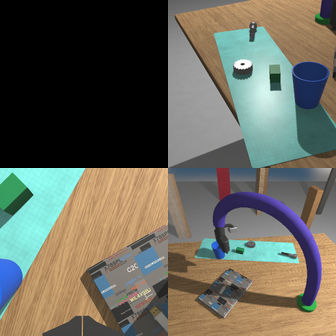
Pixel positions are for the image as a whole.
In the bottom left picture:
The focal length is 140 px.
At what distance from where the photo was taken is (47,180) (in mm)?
242

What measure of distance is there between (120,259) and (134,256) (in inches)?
0.93

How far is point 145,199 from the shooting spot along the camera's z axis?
251mm

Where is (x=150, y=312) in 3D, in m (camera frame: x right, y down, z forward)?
(0.107, 0.096, 0.231)

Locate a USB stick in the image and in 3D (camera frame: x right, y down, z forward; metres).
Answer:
(159, 317), at (0.121, 0.105, 0.230)

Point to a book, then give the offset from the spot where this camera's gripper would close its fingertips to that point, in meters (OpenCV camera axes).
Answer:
[136, 283], offset (0.087, 0.000, 0.122)

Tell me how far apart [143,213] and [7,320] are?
0.979 ft

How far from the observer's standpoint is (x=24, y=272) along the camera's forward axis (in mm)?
244

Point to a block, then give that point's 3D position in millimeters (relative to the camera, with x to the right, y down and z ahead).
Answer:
[13,194], at (-102, -84, 210)

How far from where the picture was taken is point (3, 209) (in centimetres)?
21.0

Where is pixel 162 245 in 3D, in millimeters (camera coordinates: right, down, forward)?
(128, -11, 235)

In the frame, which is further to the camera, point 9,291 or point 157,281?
point 157,281

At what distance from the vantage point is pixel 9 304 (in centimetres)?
24.5

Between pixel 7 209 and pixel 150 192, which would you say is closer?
pixel 7 209

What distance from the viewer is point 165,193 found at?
0.828 feet

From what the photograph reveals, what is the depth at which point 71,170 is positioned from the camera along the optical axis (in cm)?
24.3

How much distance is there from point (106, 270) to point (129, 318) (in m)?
0.088

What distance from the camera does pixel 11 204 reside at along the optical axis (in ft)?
0.705

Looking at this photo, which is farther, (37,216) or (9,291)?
(37,216)

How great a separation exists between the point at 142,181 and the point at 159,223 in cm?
7.9
